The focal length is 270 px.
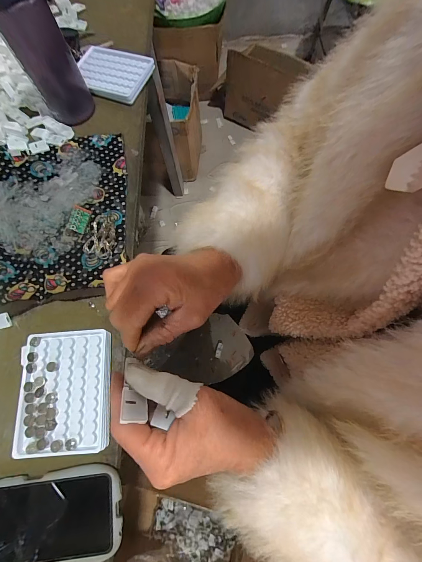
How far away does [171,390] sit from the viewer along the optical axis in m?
0.196

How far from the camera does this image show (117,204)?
1.313ft

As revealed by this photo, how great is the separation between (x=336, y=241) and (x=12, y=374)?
40.8 cm

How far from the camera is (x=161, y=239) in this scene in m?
1.199

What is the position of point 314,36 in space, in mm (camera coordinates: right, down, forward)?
(504, -1186, 1322)

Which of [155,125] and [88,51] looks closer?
[88,51]

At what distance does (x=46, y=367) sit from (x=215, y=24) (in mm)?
1523

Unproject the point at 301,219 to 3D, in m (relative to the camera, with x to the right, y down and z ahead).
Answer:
(0.081, -0.055, 0.240)

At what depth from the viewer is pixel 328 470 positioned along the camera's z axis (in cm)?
18.2

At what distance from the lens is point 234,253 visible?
0.239 meters

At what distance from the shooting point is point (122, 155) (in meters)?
0.428

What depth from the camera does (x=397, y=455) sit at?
15.8cm

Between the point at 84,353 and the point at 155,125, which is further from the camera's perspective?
the point at 155,125

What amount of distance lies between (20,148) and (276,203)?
0.412 metres

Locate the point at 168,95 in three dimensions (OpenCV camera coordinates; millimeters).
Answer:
(-191, -842, 1231)

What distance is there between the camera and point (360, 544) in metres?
0.167

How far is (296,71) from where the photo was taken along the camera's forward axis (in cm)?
115.6

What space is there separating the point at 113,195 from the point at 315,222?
0.304 meters

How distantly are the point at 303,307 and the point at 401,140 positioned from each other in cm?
15.3

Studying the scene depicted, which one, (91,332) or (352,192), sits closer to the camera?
(352,192)

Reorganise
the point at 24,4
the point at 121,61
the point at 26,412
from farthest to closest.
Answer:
the point at 121,61 > the point at 24,4 > the point at 26,412

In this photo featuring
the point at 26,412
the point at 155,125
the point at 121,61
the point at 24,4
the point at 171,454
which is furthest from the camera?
the point at 155,125

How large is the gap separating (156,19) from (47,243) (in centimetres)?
133.1
